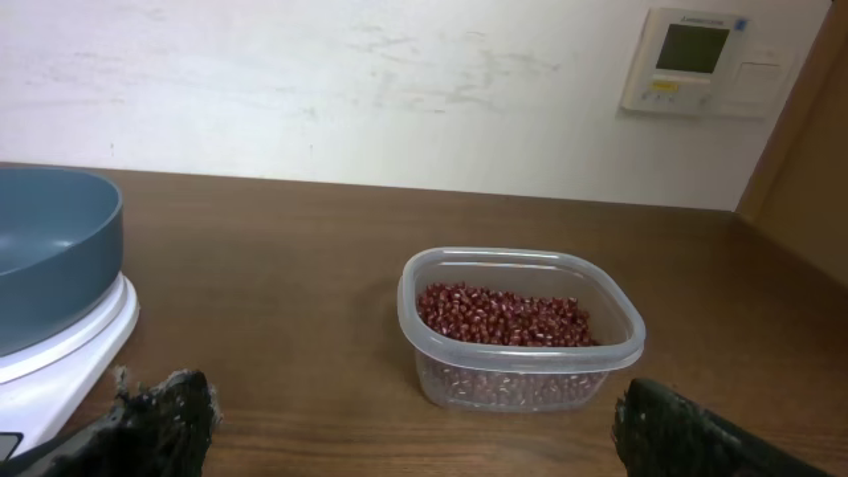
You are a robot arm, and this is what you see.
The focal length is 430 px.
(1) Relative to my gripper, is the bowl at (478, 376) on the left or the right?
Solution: right
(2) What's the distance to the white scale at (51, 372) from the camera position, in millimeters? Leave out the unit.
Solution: 263
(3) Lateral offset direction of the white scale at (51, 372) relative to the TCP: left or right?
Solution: left
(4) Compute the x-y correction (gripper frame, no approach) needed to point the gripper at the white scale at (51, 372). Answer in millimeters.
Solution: left by 229, then down by 114
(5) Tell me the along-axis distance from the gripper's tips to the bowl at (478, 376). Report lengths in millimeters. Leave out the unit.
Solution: 136
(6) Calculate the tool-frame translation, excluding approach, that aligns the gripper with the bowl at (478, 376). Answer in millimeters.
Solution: right by 36, then down by 119
